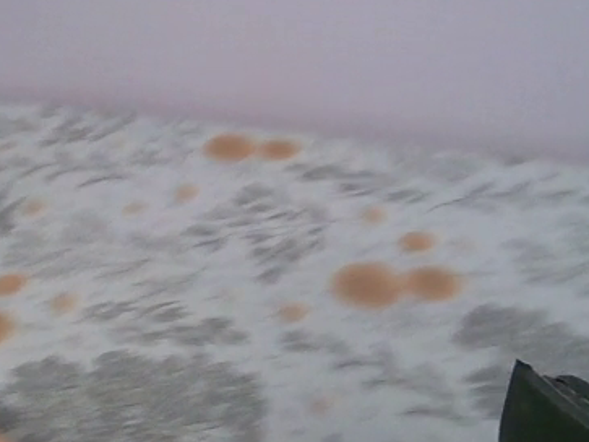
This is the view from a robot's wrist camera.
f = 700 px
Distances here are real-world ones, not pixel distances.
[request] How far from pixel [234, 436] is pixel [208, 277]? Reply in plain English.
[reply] Straight-line distance, pixel [208, 277] to pixel [234, 436]: 117 millimetres.
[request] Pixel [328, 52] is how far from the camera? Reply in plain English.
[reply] The estimated depth of pixel [328, 52] from the camera is 537 millimetres.
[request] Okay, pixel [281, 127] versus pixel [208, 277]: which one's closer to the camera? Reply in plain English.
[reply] The nearer to the camera, of pixel [281, 127] and pixel [208, 277], is pixel [208, 277].
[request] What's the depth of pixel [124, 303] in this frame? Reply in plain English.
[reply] Relative to the camera, pixel [124, 303] sits at a depth of 436 millimetres.
